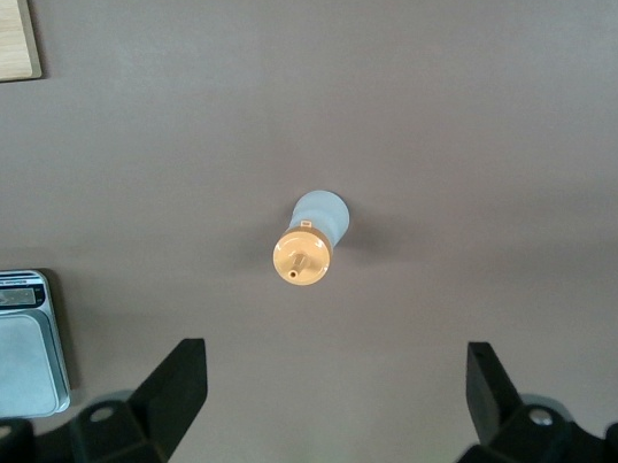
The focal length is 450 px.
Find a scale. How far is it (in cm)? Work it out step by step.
Position in the image: (33, 376)
Edge pixels: (34, 270), (34, 416)
Span in pixels = 416 - 270 = 146 px
Actual span ~ 19.6 cm
Distance from the camera = focal length * actual span / span in pixels = 450 * 19.6 / 146 = 60.4 cm
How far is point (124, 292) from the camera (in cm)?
59.2
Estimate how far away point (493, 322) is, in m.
0.588
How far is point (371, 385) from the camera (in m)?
0.609
